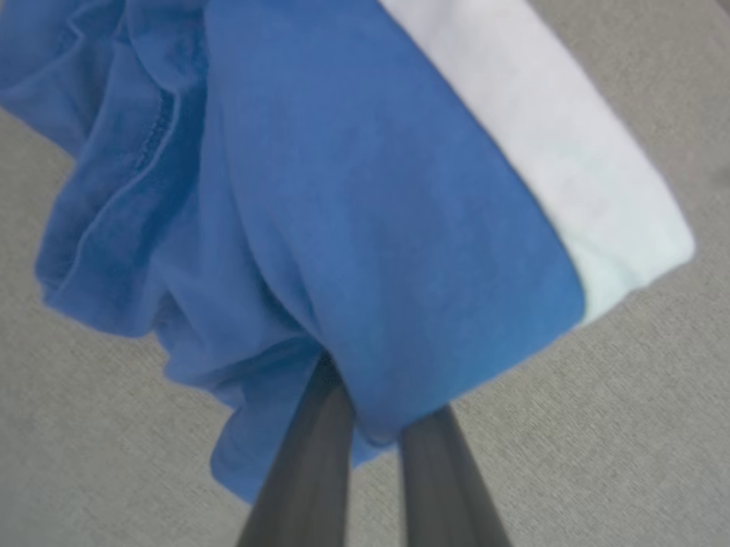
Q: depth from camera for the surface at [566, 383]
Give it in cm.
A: Approx. 17.7 cm
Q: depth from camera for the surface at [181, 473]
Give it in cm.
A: Approx. 16.4 cm
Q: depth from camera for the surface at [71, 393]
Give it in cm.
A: Approx. 16.0 cm
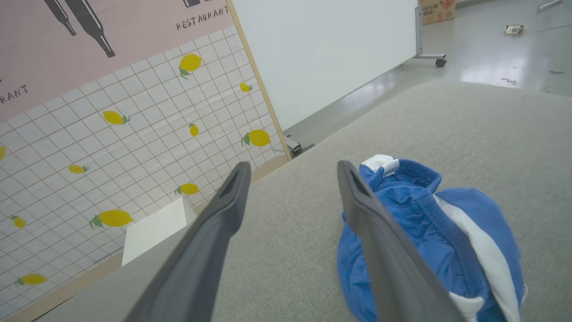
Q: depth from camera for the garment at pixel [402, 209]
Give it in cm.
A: Approx. 22.2 cm
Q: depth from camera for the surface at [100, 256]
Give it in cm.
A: Approx. 78.3 cm
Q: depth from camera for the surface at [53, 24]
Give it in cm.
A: Approx. 51.8 cm
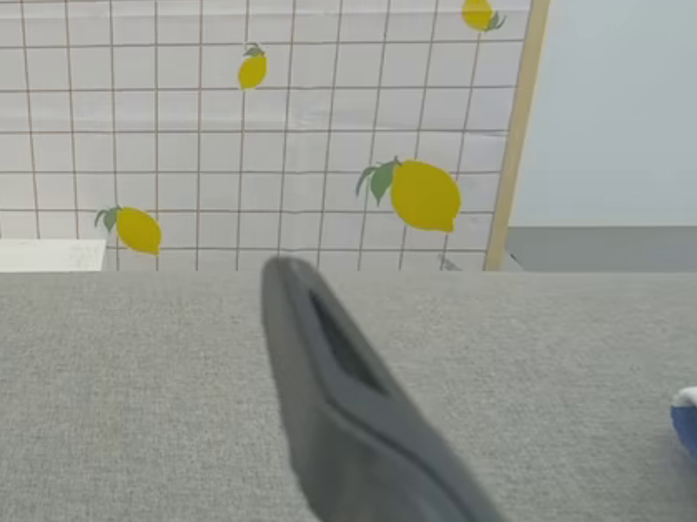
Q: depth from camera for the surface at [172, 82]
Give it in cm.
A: Approx. 90.9 cm
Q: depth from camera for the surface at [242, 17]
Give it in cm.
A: Approx. 89.4 cm
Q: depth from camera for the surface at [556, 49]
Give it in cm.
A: Approx. 117.6 cm
